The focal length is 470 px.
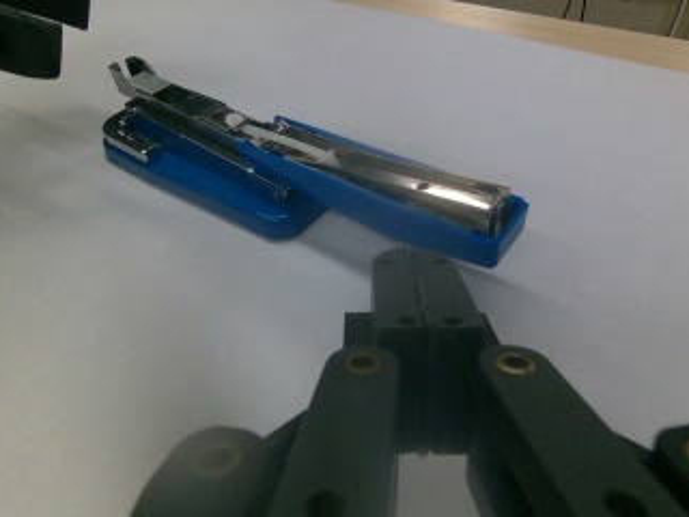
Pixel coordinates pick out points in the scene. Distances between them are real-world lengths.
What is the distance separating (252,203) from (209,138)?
4.0 cm

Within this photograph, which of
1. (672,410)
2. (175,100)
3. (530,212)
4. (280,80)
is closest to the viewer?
(672,410)

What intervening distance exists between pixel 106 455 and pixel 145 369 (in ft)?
0.09

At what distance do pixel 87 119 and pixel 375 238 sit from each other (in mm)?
203

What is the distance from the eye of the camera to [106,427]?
0.474 ft

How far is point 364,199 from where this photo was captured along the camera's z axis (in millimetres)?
160

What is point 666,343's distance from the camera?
0.14 metres

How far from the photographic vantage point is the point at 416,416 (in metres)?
0.07

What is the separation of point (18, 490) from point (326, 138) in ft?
0.49

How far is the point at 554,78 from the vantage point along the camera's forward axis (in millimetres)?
262

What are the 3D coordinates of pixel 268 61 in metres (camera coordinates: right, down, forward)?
(-0.050, -0.131, 0.314)

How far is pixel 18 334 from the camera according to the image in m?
0.17

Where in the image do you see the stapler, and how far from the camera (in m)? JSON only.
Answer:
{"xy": [386, 182], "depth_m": 0.156}

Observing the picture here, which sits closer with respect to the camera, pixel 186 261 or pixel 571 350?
pixel 571 350

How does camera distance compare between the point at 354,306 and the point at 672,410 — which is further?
the point at 354,306

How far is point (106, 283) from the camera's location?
0.613 feet

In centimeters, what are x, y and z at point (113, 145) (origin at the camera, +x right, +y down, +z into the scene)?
(-11.6, -5.7, 24.1)

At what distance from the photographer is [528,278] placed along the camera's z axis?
0.17 meters
